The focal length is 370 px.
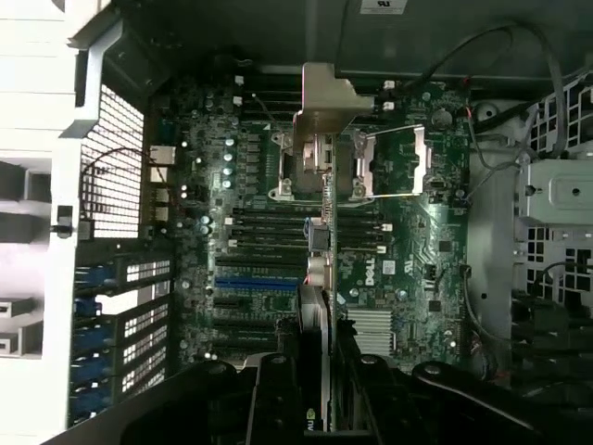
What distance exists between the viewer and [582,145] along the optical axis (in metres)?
0.294

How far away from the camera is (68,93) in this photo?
389 millimetres

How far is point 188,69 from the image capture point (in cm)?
35.3

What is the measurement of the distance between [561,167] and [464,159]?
0.090 meters

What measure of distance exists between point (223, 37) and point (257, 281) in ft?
0.717

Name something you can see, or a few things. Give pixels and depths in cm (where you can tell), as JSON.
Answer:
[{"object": "bracket", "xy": [323, 97]}, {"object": "gpu", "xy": [316, 277], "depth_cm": 15.4}, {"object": "CPU socket", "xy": [389, 163], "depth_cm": 35.6}]

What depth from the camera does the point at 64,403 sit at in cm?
20.8

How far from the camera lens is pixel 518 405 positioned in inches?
3.28

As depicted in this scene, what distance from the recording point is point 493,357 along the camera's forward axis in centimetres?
34.7

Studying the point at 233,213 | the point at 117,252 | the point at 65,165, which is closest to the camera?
the point at 65,165

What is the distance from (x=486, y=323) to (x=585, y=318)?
91 millimetres

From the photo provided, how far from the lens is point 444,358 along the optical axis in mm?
347

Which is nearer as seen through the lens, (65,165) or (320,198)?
(65,165)

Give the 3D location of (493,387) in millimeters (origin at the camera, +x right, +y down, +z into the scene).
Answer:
(51, 41, 92)

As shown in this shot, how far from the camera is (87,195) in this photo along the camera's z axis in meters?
0.243

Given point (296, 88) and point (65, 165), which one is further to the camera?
point (296, 88)

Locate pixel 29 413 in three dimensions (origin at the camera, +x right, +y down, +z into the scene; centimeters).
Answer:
(-27.6, 19.3, 37.3)

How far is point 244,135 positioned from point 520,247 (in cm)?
29.7
